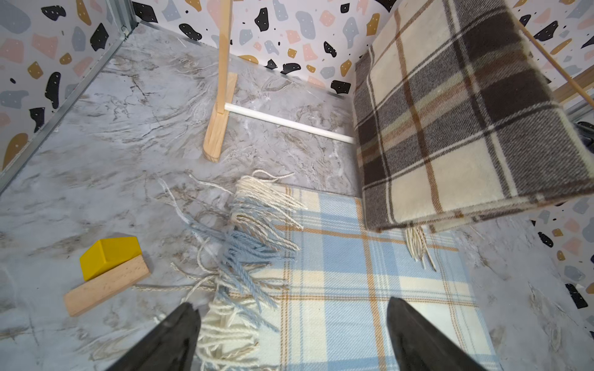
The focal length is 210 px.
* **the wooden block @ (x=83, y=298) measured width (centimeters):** 3
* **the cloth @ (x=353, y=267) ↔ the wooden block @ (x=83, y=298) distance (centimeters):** 34
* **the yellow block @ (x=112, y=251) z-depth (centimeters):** 24
